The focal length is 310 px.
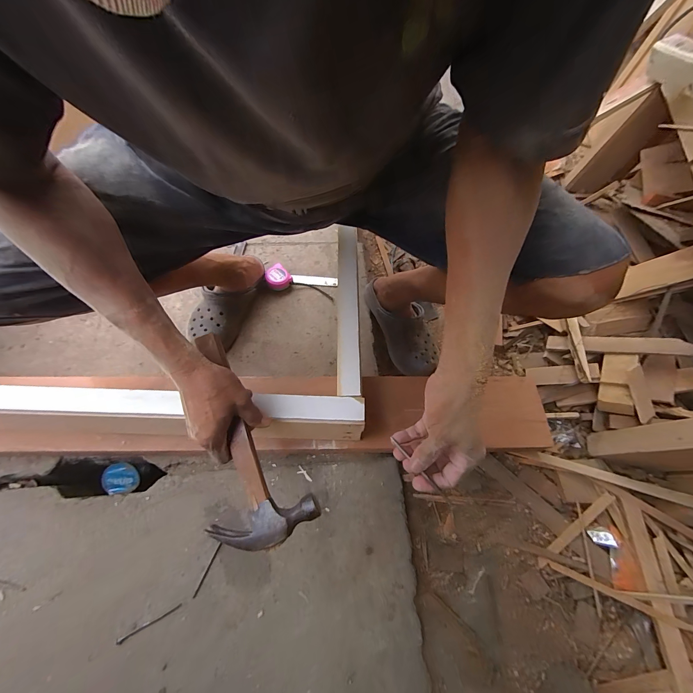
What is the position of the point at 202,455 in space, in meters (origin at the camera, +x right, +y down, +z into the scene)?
(-0.290, 0.220, 0.629)

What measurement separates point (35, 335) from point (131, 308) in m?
0.65

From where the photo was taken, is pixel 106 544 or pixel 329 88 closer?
pixel 329 88

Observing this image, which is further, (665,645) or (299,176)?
(665,645)

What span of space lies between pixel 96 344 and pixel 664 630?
1.22 meters

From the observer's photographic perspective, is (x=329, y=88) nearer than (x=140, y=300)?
Yes

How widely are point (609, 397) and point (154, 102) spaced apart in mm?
801

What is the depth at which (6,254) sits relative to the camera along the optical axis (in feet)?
1.16

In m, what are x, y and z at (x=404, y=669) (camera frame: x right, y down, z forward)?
(0.093, 0.517, 0.498)

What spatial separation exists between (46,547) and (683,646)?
105.4cm

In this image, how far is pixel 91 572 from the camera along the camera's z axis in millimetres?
544

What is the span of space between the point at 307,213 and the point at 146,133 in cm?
19.9

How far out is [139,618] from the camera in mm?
515

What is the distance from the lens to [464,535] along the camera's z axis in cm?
60.5

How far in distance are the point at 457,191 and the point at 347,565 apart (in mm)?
617

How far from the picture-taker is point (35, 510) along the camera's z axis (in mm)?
586

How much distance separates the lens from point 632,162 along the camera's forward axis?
2.624 ft

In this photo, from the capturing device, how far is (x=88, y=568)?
0.55 metres

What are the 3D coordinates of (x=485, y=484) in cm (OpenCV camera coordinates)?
(28.8, 28.6, 64.5)

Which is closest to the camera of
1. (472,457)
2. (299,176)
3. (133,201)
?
(299,176)

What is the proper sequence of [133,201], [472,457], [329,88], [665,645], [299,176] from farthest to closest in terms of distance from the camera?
[665,645]
[133,201]
[472,457]
[299,176]
[329,88]

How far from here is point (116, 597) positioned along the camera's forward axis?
52.9cm

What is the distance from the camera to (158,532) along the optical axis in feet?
1.88
